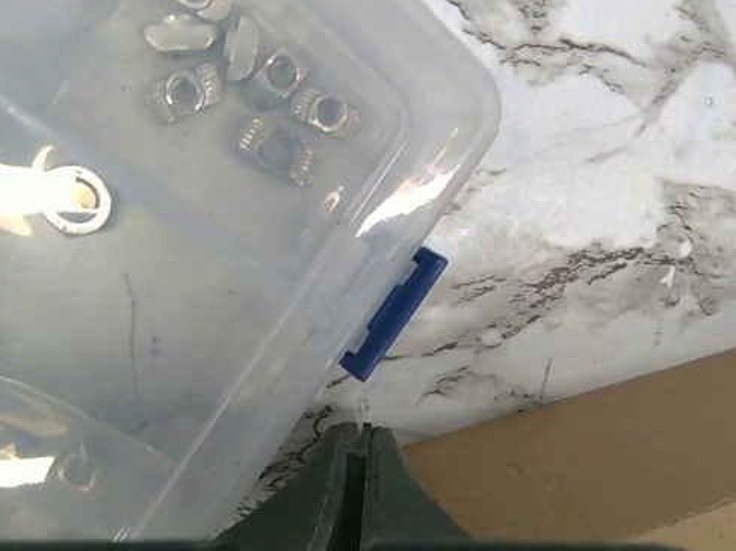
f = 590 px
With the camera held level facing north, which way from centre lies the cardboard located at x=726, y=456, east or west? East
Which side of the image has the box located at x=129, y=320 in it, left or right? Left
